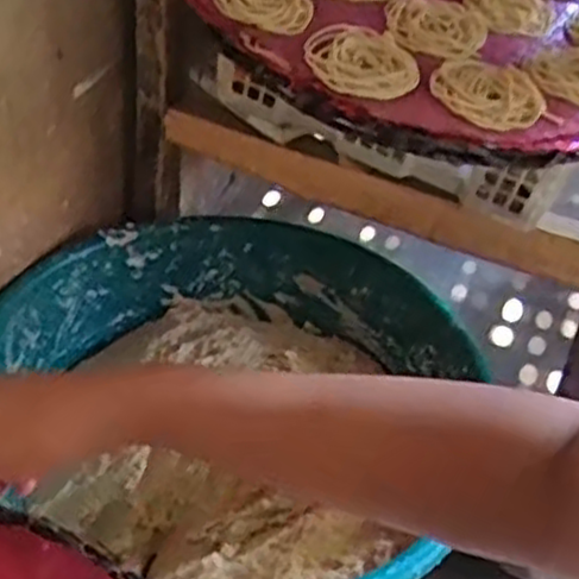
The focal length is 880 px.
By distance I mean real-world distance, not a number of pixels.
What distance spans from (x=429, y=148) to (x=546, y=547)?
0.222m

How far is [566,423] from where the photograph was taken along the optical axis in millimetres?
402

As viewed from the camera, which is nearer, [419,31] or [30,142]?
[419,31]

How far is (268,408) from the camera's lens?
42.6 centimetres

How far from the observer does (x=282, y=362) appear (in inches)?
31.42

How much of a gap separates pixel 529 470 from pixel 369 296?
46.8 cm

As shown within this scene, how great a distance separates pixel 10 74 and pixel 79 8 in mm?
106

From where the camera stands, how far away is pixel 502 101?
52.0cm

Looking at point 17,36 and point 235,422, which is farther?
point 17,36

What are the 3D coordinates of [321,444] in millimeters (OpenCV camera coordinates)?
(15, 74, 425)

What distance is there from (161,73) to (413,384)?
1.591 feet

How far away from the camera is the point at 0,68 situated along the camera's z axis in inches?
26.15

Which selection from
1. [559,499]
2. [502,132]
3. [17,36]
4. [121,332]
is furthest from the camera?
[121,332]

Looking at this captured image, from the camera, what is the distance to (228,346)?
2.714ft

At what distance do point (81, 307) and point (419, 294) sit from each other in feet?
1.047

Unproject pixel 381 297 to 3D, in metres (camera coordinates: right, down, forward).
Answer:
(0.089, 0.008, 0.852)

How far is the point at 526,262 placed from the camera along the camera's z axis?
0.762m

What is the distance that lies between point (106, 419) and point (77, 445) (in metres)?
0.020

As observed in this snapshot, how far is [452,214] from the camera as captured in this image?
2.455 ft

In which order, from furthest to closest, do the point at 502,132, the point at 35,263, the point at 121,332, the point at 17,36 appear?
the point at 121,332 > the point at 35,263 > the point at 17,36 > the point at 502,132

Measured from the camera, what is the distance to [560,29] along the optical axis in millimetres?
601

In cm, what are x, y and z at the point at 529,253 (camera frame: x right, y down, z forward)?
(20.5, -3.1, 75.2)
